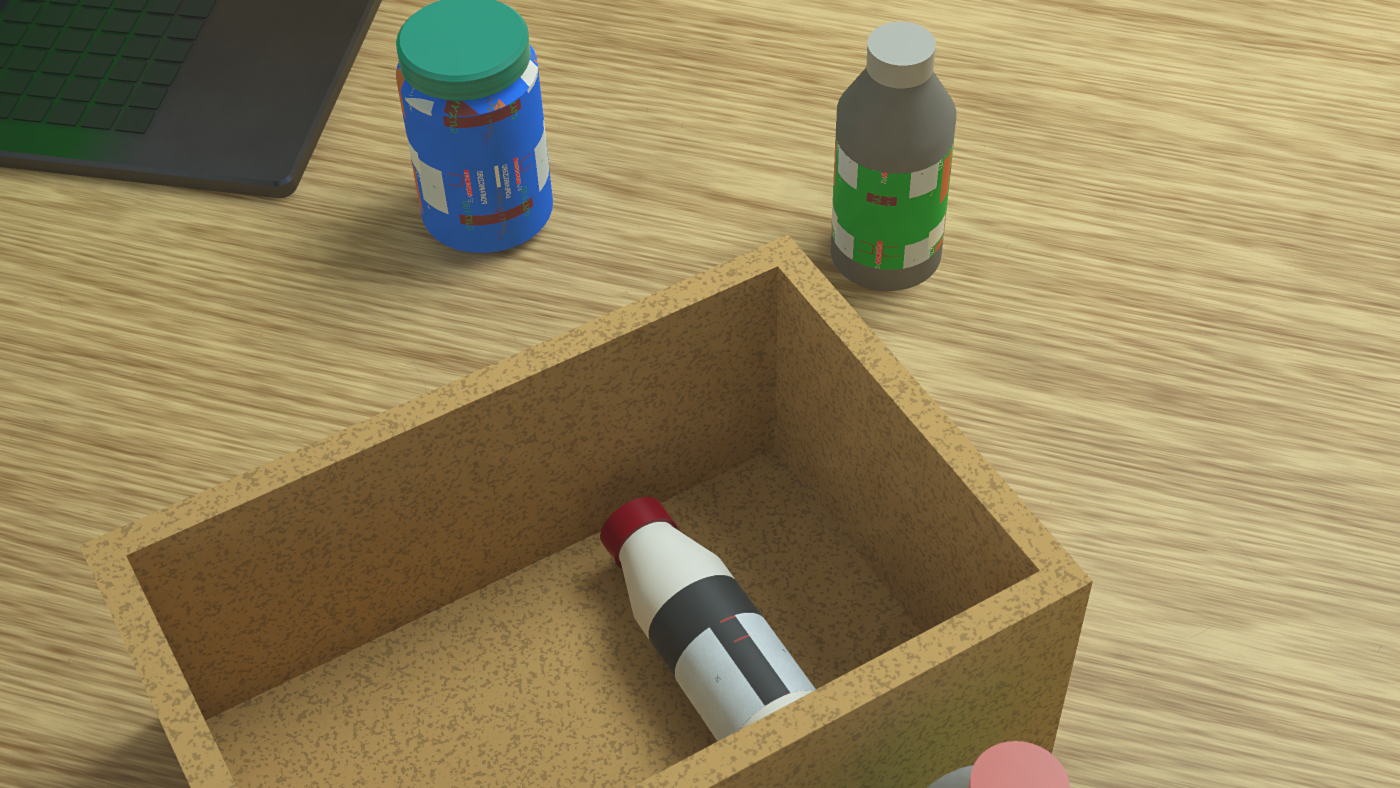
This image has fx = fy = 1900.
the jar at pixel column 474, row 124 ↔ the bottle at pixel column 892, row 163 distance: 8 inches.
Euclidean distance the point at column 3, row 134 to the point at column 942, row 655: 24 inches.
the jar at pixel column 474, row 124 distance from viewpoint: 34 inches.
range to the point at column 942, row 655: 25 inches.
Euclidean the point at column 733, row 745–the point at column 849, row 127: 13 inches.
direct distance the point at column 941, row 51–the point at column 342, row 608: 19 inches.
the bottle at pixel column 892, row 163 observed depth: 34 inches.
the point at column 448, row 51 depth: 34 inches.
